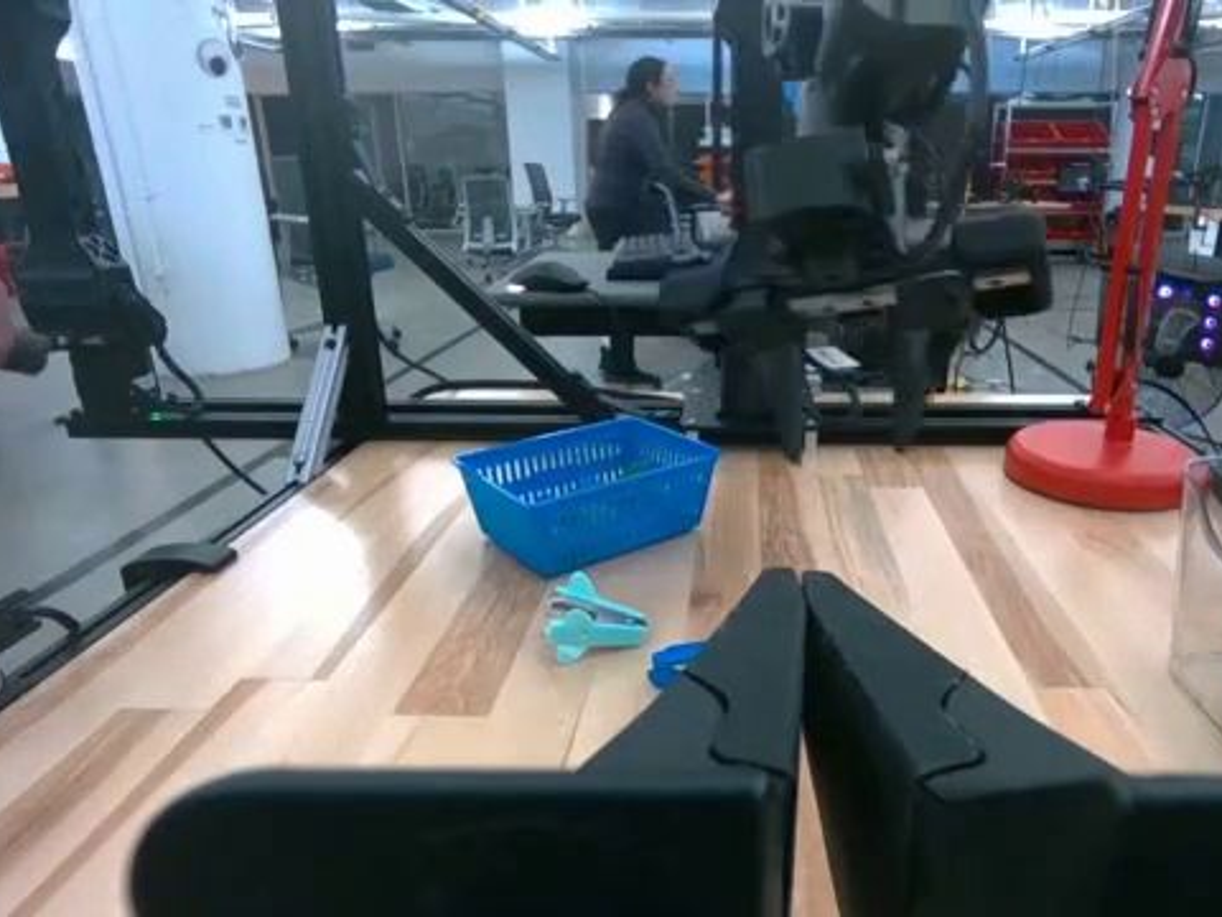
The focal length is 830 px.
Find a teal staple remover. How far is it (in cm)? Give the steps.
Location: (594, 622)
Opposite edges: (546, 625), (622, 605)
Apparent span = sqrt((622 - 546)^2 + (625 - 605)^2) = 79 px
Actual span: about 4.3 cm
Distance = focal length * actual span / apparent span = 830 * 4.3 / 79 = 45.2 cm
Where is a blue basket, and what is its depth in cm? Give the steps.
Location: (586, 492)
Opposite edges: (480, 521), (711, 468)
Apparent span = sqrt((711 - 480)^2 + (521 - 468)^2) = 237 px
Actual span: about 15.3 cm
Distance = focal length * actual span / apparent span = 830 * 15.3 / 237 = 53.6 cm
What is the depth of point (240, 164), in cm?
335.0
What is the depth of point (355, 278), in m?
0.720
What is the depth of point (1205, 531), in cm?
37.4
